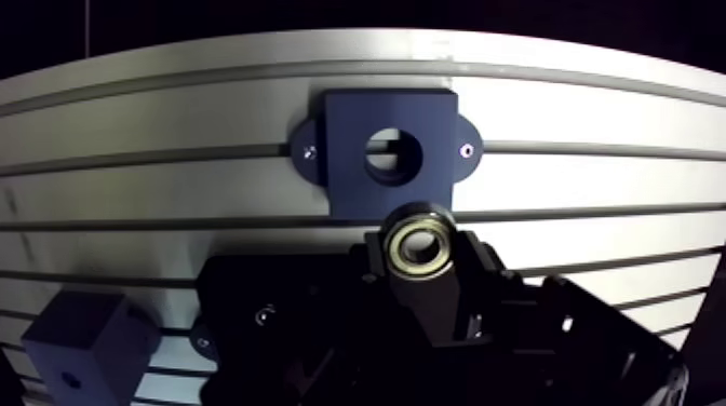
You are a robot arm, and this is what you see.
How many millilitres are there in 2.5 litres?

2,500 millilitres

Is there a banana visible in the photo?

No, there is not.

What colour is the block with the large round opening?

Blue

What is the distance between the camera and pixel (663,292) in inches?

12.4 inches

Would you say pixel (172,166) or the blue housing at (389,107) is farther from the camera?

Pixel (172,166)

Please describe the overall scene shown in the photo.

A pale, slotted work surface appears curved by the camera lens, with dark areas beyond its edges. A block with a round opening is fixed to it near the centre, and another block stands at the lower left. A dark gripper extends from the bottom of the view and holds a metallic ring-shaped part close to the central block.

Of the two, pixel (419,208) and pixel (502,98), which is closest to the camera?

Pixel (419,208)

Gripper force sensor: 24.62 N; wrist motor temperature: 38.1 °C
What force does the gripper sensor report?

24.62 N

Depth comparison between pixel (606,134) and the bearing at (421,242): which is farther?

Pixel (606,134)

